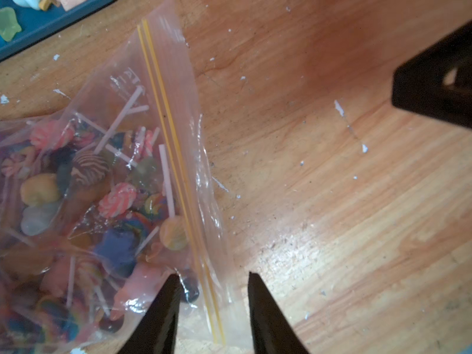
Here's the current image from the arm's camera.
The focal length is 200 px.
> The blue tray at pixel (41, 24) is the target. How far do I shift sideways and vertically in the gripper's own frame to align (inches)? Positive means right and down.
[-5.0, -4.4]
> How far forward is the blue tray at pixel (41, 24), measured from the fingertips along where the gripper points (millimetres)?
115
